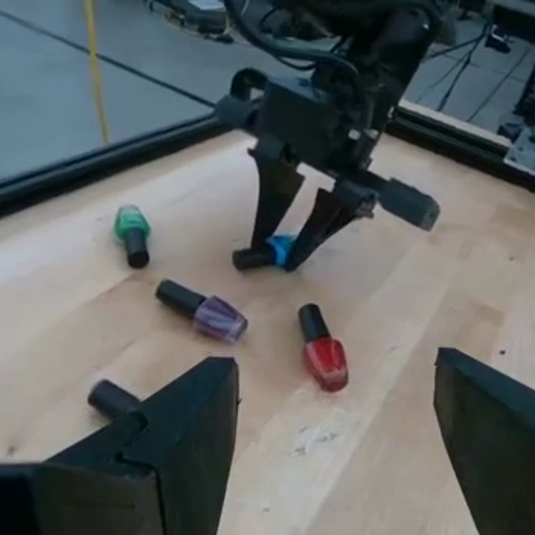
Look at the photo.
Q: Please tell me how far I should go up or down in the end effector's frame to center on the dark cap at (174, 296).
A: 6.1 cm down
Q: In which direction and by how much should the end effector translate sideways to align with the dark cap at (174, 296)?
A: 8.3 cm left
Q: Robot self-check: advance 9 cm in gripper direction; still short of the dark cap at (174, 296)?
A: yes
